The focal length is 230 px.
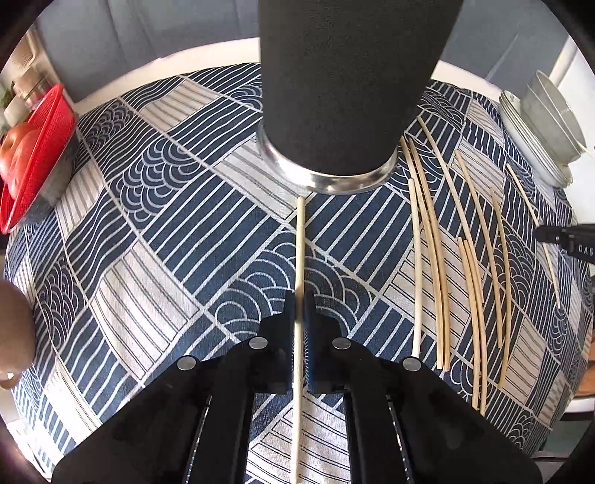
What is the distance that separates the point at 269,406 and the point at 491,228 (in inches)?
9.75

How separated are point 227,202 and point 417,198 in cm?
15.4

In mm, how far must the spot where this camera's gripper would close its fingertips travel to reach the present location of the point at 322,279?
27

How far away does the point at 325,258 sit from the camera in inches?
6.04

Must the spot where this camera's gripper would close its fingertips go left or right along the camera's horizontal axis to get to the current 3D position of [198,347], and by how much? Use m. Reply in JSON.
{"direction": "left", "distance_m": 0.064}

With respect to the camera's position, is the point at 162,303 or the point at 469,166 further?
the point at 469,166

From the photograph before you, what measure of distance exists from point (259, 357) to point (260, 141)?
16.5cm

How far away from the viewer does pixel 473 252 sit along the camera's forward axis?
0.513ft

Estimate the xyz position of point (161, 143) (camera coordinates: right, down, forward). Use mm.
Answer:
(-137, -100, 188)

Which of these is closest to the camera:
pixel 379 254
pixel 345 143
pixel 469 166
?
pixel 345 143

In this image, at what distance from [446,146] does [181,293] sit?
29.0 cm

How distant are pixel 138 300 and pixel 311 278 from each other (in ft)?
0.424

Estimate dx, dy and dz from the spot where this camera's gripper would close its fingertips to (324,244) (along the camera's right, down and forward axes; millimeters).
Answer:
(19, -33, 26)

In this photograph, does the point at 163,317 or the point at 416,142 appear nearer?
the point at 163,317

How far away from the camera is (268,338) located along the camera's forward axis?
0.277 feet

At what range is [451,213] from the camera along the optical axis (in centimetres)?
17.0

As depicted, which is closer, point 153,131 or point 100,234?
point 100,234

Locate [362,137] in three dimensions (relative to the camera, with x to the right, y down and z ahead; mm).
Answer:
(41, -65, 128)

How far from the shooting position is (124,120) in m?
0.206

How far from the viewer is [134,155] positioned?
18.4 centimetres

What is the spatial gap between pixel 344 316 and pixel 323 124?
12.0cm

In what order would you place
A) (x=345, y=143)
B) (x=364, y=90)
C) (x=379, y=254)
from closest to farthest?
(x=364, y=90)
(x=345, y=143)
(x=379, y=254)

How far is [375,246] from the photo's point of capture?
157mm

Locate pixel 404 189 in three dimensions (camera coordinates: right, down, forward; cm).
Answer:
(9.1, -4.4, 17.6)

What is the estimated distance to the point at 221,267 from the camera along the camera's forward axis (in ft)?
0.489

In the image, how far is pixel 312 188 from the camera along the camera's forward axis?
171 millimetres

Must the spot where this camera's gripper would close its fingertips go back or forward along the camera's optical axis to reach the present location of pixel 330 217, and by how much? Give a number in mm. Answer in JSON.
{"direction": "forward", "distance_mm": 33}
